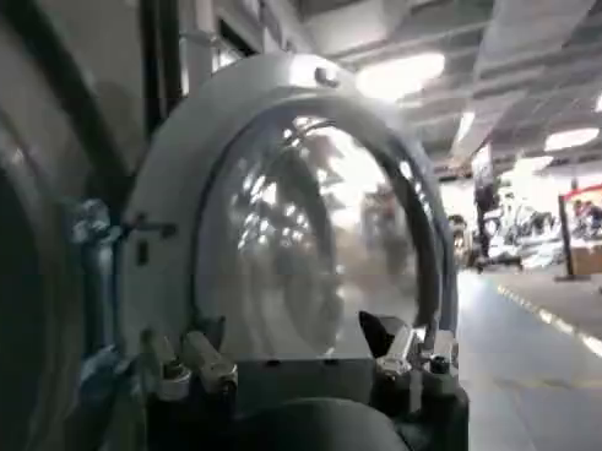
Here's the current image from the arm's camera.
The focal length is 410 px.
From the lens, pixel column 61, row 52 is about 33 cm away.
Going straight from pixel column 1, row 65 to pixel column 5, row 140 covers 5 cm.
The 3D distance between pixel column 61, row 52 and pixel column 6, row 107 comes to 7 cm.
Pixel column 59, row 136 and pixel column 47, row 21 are 9 cm apart.
